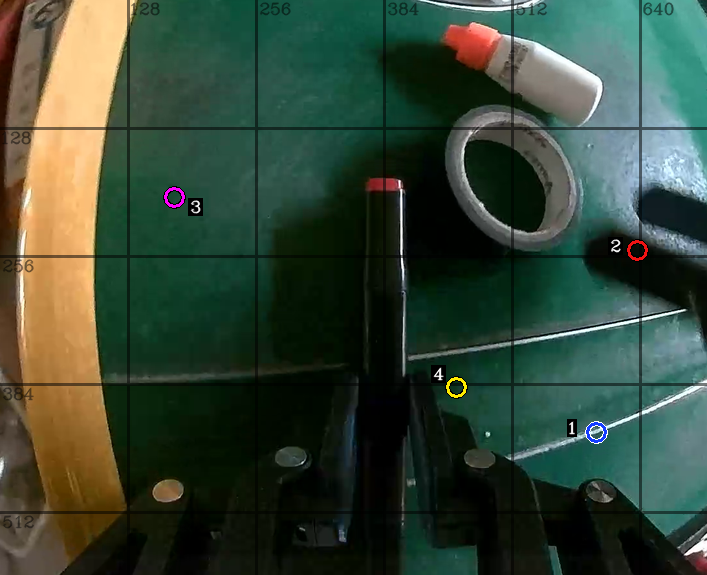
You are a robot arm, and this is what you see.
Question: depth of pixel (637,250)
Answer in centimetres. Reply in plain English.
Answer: The camera is 9.5 centimeters from pixel (637,250).

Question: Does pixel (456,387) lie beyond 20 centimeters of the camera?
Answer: No.

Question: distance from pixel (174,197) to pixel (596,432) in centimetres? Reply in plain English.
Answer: Roughly 20.2 centimeters in a straight line.

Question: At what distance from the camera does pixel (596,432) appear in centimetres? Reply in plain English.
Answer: Approximately 14.8 centimeters.

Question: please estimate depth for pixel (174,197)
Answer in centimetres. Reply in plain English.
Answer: 13.5 centimeters, roughly.

